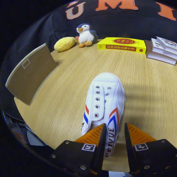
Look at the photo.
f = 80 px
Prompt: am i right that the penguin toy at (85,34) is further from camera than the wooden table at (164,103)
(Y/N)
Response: Y.

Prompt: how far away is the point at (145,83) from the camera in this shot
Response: Close to 7.8 inches.

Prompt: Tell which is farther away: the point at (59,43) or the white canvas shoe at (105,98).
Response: That would be the point at (59,43).

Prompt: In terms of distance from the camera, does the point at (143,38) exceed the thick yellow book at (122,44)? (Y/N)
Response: Y.

